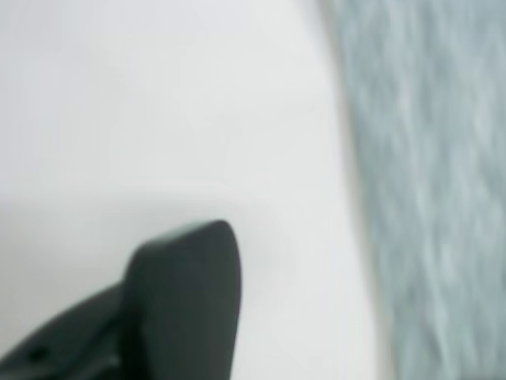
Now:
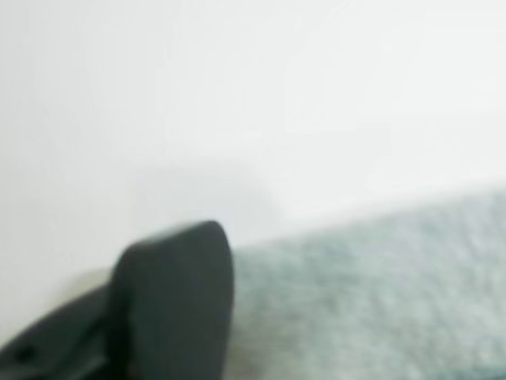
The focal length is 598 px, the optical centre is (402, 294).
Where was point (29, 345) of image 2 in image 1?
on the gripper
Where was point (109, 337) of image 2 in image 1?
on the gripper
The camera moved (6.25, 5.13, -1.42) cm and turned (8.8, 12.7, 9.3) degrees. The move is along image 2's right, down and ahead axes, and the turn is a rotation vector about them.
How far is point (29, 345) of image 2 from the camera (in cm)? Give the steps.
In image 1: it moves with the camera, so can't triangulate
Estimated depth ≈ 7.7 cm
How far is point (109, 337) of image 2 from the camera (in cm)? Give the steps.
In image 1: it moves with the camera, so can't triangulate
Estimated depth ≈ 7.8 cm
